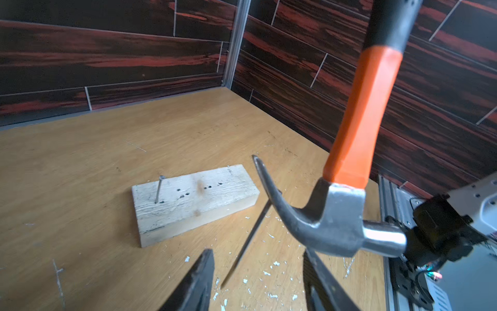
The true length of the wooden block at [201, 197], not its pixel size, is 19.8 centimeters.
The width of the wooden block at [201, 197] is 8.4 centimeters.
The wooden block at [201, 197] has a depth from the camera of 28.7 centimeters.
